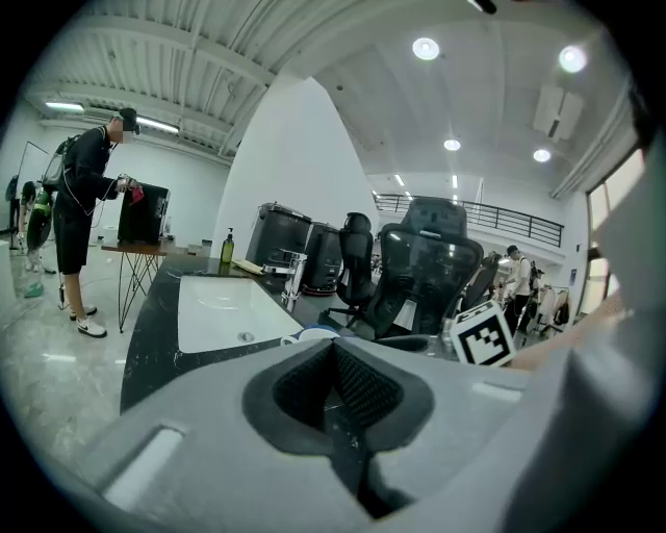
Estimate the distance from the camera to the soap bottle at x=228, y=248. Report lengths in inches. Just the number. 28.6
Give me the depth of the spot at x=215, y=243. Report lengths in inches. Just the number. 43.3
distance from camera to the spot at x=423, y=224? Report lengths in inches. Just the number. 26.6
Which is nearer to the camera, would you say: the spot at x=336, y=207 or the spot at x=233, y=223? spot at x=233, y=223
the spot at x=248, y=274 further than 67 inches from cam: no
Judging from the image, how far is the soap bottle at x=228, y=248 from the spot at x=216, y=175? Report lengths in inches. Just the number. 176.8
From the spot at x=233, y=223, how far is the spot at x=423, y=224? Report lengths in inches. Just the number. 52.9
